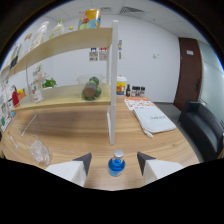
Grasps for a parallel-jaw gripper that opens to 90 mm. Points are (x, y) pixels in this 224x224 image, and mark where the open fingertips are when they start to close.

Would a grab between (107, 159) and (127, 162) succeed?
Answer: Yes

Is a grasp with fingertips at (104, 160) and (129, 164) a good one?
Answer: Yes

